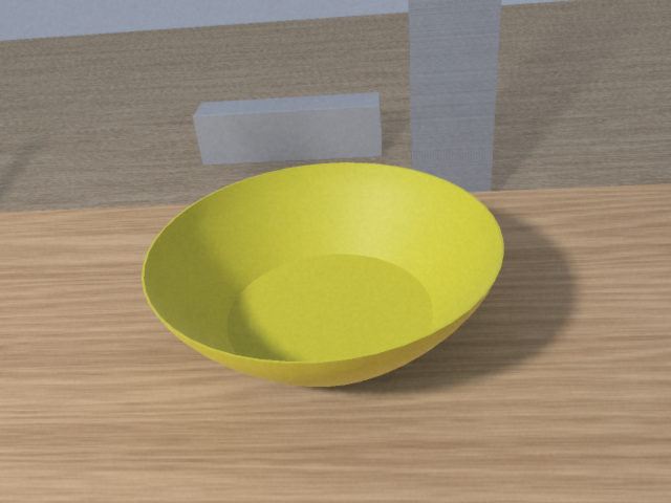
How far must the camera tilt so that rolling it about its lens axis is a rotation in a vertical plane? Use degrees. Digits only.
33
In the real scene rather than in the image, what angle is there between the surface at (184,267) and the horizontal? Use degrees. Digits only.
55
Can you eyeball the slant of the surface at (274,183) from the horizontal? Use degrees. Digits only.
66
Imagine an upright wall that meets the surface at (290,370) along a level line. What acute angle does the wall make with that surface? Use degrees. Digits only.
23
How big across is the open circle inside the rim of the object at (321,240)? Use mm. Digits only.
234
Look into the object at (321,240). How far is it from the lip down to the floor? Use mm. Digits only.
61
